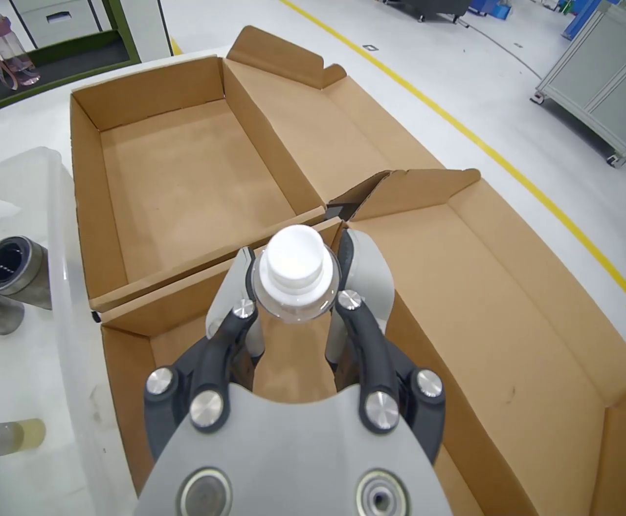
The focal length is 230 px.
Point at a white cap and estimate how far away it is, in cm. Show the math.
Pixel: (283, 266)
Edge pixels: (277, 232), (312, 302)
Size in the image = sqrt((312 - 277)**2 + (302 - 232)**2) = 78 px
Physical size ~ 3.2 cm
Distance = focal length * physical size / size in the image = 230 * 3.2 / 78 = 9.4 cm
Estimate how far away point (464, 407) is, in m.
0.163
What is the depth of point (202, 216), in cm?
28.8
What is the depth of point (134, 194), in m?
0.296
